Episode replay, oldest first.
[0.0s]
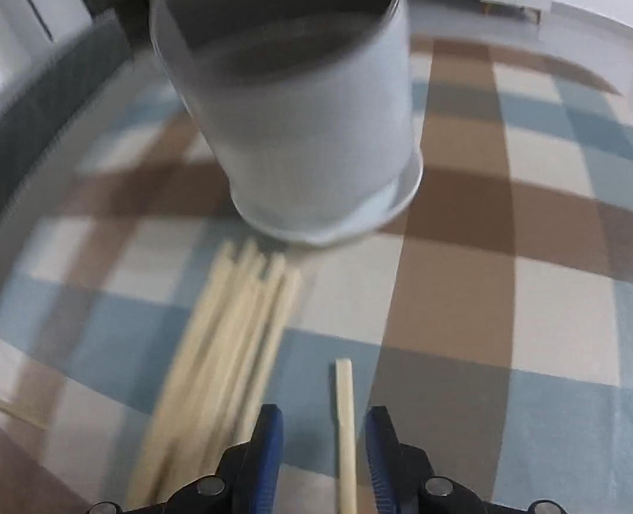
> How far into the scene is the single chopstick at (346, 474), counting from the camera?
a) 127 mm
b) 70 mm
a)
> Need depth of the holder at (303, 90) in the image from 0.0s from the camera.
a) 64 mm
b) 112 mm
b)
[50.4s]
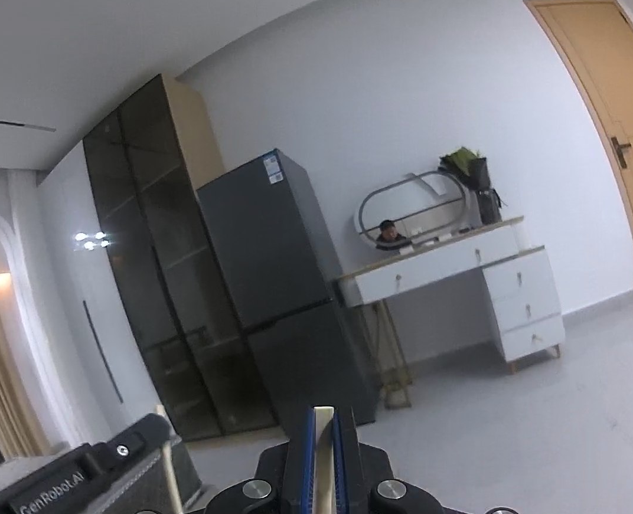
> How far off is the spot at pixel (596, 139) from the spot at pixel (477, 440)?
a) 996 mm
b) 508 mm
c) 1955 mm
c)
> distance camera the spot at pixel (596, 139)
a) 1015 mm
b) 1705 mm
b)
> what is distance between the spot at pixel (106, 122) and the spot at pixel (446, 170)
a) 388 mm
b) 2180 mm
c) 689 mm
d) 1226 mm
b)
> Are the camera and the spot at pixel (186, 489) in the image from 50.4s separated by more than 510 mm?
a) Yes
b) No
a)
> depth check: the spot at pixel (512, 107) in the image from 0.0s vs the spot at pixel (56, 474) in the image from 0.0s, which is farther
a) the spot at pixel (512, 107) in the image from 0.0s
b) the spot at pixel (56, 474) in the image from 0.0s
a)
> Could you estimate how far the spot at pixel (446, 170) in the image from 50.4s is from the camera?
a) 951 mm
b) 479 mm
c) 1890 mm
c)
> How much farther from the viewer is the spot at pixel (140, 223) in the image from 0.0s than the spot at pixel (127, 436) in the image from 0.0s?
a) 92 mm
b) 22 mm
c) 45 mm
a)
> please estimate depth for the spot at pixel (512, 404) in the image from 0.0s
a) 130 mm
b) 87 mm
a)
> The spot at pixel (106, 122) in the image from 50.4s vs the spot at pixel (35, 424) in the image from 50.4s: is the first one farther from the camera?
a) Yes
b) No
b)
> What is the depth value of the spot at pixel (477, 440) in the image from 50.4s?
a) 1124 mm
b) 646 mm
a)
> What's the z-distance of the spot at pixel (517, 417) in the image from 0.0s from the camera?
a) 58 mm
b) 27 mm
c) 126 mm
c)
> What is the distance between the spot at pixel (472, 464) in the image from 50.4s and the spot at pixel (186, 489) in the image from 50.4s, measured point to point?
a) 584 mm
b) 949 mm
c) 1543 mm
b)
